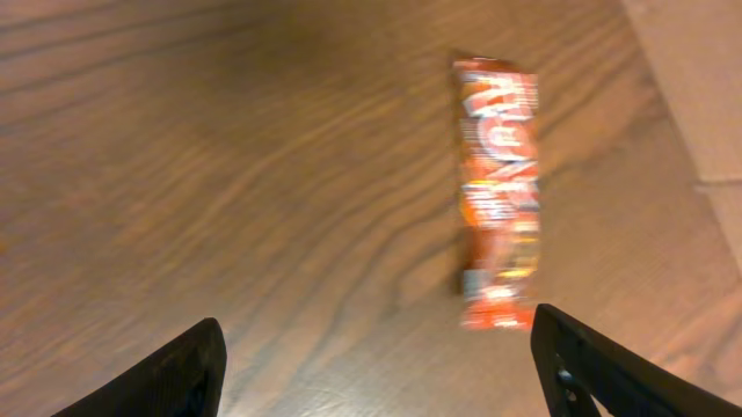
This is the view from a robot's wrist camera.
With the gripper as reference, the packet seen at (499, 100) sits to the right.
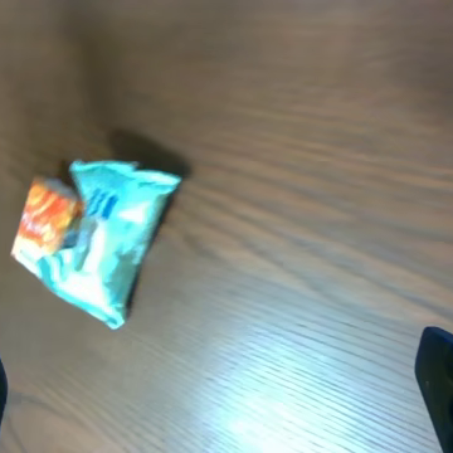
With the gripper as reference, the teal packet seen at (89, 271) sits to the left.
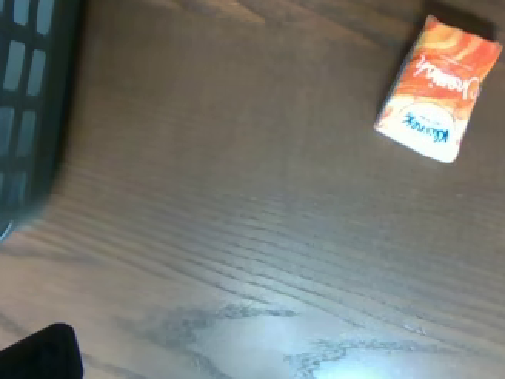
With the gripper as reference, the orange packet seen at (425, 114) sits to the right.
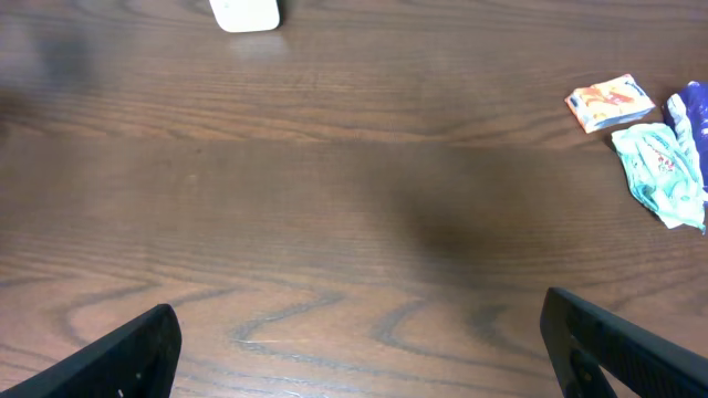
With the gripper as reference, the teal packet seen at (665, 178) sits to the right.
